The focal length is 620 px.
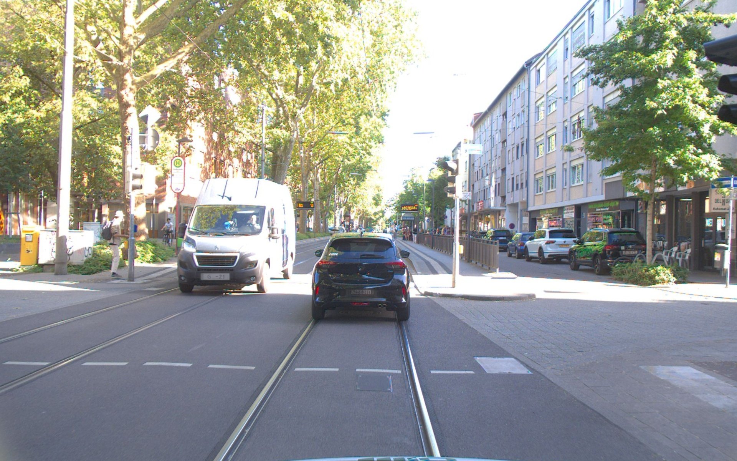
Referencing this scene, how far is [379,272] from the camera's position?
9991 millimetres

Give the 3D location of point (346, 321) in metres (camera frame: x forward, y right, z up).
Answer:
(10.42, -0.48, -1.51)

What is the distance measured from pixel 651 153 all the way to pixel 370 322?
1347 centimetres

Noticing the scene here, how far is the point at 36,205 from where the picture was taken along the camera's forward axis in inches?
2006

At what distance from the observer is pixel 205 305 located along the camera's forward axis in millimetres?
12159

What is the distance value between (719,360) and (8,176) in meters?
32.2

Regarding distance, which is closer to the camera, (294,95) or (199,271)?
(199,271)

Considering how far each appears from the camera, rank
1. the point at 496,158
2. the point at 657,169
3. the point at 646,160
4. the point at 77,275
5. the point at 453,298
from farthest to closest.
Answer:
1. the point at 496,158
2. the point at 657,169
3. the point at 646,160
4. the point at 77,275
5. the point at 453,298

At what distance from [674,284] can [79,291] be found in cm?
1580

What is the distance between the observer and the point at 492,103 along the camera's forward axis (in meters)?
69.3

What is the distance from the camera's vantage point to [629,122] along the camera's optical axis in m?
19.2

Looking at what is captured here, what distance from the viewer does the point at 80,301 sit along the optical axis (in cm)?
1252

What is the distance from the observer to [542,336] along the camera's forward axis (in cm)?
911

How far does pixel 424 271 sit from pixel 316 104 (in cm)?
3942

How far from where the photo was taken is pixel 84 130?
3650 cm

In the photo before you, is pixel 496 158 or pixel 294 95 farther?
pixel 496 158

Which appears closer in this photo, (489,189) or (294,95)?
(294,95)

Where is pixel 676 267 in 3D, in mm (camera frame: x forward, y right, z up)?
(19308, 9393, -1197)

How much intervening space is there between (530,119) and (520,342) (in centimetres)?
4631

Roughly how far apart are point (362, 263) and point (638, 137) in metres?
12.8

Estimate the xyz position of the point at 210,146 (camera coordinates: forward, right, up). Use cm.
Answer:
(7214, -1915, 893)

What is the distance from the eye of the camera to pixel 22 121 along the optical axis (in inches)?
1391

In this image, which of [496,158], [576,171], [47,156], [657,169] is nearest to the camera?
[657,169]
